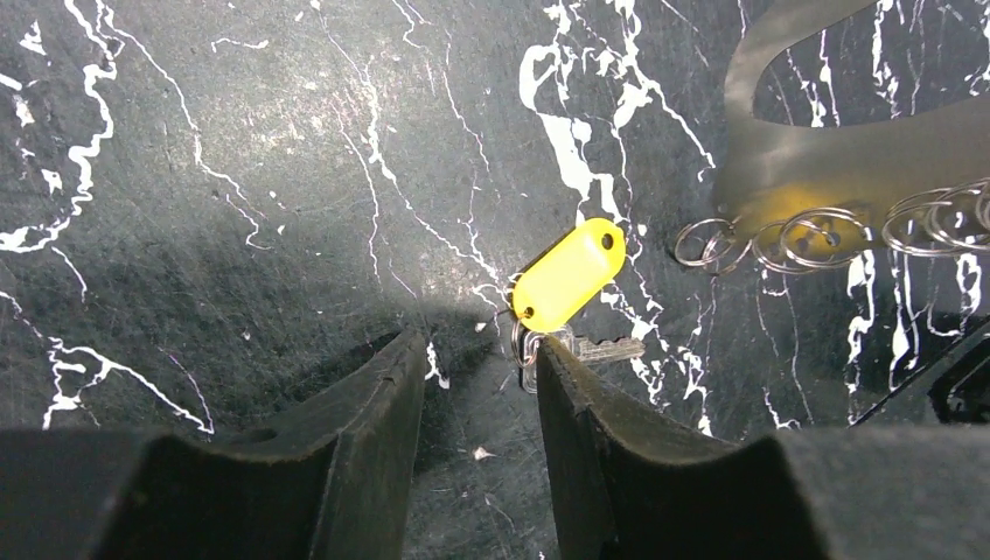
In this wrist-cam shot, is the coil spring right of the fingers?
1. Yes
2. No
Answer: 1.
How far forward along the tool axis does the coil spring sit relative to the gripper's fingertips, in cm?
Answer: 0.9 centimetres
